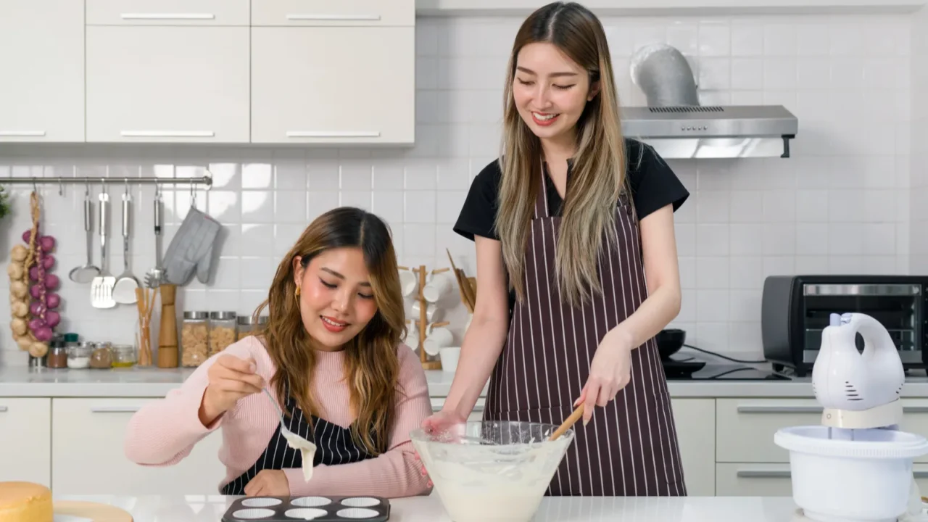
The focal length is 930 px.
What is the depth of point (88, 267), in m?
3.26
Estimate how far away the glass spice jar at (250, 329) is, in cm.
314.6
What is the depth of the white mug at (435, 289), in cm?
312.7
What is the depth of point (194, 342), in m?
3.11
